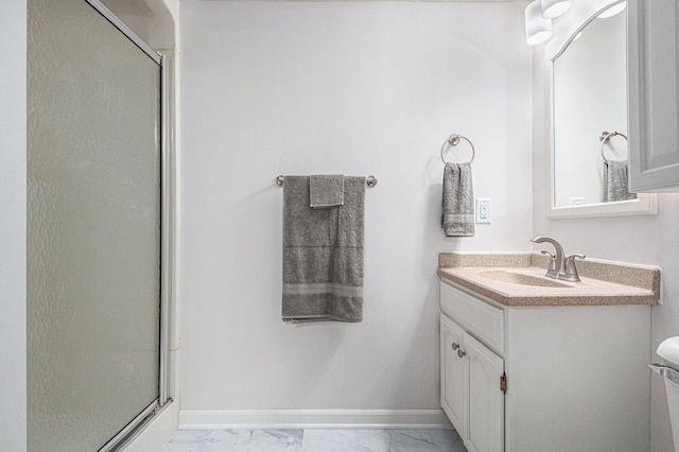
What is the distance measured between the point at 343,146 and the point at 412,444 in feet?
4.89

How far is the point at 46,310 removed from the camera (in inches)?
38.3

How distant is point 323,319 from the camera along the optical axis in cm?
168

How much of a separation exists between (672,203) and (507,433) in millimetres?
882

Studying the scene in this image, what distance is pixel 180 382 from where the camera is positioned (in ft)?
5.68

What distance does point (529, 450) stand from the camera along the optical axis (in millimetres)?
1044

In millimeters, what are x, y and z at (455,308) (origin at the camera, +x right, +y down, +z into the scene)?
(523, 370, 1508)

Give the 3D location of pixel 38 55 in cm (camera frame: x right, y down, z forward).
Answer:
(-86, -49, 96)

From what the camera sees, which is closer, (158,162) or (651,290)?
(651,290)

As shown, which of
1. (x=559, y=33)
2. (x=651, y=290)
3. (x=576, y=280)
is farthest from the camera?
(x=559, y=33)

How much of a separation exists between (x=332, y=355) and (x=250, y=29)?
1.75 metres

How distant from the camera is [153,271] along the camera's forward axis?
5.21ft

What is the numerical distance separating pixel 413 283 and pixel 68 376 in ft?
4.71

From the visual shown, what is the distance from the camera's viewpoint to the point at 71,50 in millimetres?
1077

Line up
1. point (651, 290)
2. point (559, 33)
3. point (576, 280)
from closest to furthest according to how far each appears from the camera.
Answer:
point (651, 290) → point (576, 280) → point (559, 33)

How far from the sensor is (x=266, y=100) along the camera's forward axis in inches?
68.6

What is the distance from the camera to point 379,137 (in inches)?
69.0

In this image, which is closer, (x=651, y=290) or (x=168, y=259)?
(x=651, y=290)

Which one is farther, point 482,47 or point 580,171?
point 482,47

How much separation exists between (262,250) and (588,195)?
1.49 metres

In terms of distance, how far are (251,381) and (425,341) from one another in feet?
3.05

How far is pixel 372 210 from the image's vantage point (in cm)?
175

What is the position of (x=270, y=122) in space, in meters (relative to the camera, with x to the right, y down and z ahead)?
(-0.36, -0.54, 1.74)
